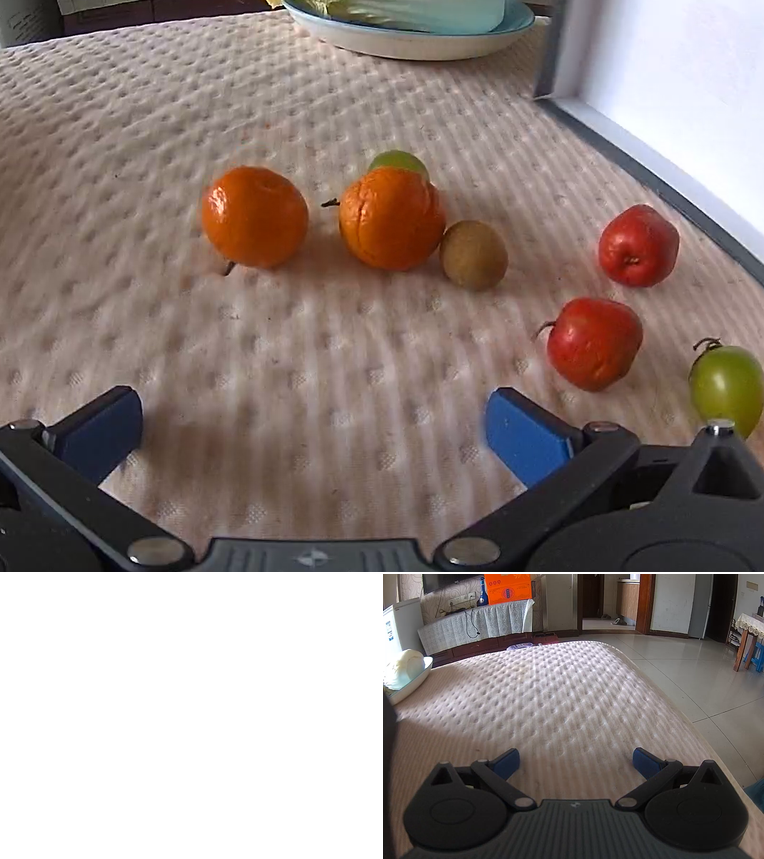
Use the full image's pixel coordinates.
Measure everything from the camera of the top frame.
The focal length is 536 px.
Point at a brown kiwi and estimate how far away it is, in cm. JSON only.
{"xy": [474, 254], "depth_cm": 18.5}
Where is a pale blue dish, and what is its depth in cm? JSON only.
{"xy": [410, 39], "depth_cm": 32.7}
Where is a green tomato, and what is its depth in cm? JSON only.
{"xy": [727, 387], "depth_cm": 13.3}
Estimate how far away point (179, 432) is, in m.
0.15
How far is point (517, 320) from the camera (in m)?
0.18
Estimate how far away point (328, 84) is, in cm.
32.9
